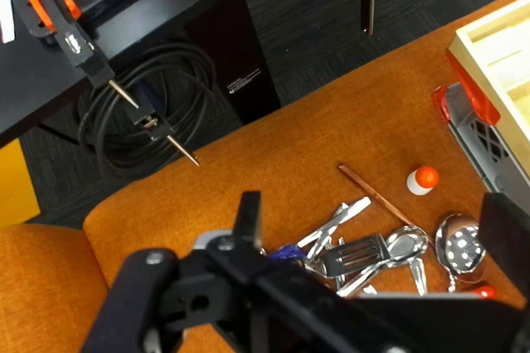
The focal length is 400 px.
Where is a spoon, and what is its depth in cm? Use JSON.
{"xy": [460, 250], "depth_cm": 51.2}
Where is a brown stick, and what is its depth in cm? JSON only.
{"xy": [377, 197], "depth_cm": 54.7}
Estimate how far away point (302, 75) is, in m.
1.125
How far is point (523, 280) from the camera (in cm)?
13.1
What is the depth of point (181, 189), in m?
0.600
